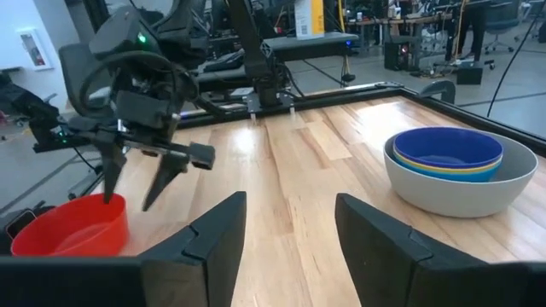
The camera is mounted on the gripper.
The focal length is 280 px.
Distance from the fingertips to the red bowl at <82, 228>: three hundred ninety-nine millimetres.
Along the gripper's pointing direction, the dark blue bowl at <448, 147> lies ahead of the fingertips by two hundred eighty-four millimetres.
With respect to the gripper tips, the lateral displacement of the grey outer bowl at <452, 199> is one hundred eighty-eight millimetres right.
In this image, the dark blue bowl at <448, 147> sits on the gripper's right.
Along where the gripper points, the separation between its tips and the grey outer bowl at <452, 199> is one hundred sixty-eight millimetres.
